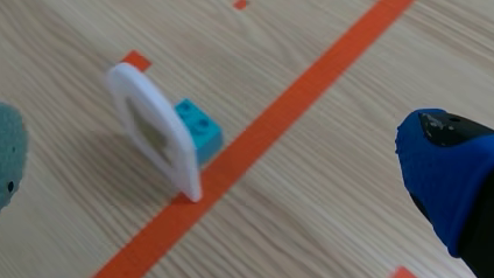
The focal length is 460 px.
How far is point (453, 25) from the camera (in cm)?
31.1
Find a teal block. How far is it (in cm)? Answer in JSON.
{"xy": [205, 132], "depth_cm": 26.2}
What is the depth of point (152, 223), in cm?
25.3
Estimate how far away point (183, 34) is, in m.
0.319
